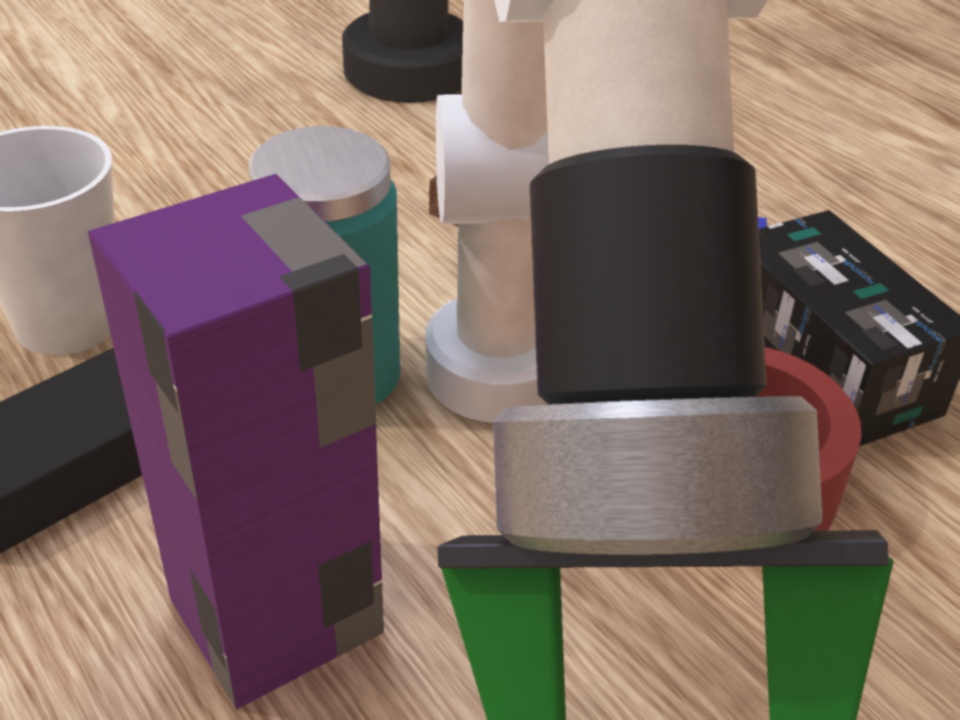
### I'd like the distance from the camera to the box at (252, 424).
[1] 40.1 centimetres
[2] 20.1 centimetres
[1] 40.1 centimetres

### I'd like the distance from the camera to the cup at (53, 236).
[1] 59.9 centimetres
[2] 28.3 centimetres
[1] 59.9 centimetres

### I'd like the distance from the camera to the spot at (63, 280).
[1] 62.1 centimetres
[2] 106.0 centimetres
[1] 62.1 centimetres

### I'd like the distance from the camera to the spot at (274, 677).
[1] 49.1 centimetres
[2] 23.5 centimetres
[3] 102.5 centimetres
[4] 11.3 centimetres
[1] 49.1 centimetres

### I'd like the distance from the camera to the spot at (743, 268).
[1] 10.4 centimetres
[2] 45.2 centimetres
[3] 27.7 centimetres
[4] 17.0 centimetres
[3] 27.7 centimetres

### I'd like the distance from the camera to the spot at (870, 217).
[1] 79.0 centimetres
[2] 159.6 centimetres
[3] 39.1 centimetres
[1] 79.0 centimetres

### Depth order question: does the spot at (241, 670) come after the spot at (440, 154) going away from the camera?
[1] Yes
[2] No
[2] No

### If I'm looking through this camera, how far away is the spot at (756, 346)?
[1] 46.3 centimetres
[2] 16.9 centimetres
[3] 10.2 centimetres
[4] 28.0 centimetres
[4] 28.0 centimetres

